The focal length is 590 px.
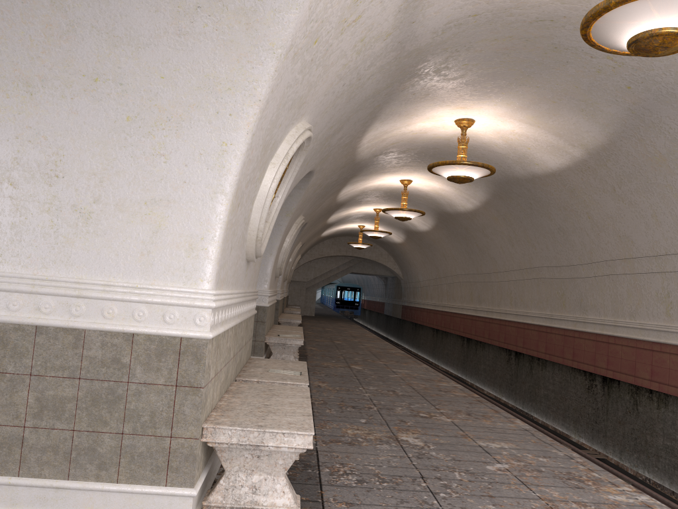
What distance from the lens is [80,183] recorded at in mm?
3108

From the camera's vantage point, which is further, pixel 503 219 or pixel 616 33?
pixel 503 219

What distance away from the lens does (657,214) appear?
7.88m

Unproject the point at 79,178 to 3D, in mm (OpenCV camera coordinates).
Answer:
(-1374, -401, 3104)

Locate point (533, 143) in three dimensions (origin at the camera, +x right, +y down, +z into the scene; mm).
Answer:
(2977, -1699, 8994)

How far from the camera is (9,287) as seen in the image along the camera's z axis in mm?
3056

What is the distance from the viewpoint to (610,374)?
947 cm

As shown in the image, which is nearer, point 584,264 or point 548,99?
point 548,99

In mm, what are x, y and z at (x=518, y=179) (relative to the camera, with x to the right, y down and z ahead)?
(3255, -1361, 10633)

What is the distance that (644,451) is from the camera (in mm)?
8571

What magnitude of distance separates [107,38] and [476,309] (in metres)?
15.0

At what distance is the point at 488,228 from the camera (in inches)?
551

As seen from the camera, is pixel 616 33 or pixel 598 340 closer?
pixel 616 33

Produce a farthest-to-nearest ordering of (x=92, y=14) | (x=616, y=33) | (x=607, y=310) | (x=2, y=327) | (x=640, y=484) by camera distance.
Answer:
(x=607, y=310) → (x=640, y=484) → (x=616, y=33) → (x=2, y=327) → (x=92, y=14)

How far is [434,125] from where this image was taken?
9.05 meters

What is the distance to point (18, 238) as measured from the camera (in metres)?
3.10

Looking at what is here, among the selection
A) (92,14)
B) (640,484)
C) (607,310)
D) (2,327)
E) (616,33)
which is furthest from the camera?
(607,310)

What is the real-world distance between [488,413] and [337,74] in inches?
176

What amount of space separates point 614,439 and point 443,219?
318 inches

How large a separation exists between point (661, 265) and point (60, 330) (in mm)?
7824

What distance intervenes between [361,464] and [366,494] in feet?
2.15

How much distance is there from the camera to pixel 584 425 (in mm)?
10340

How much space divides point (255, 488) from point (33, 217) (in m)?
1.88
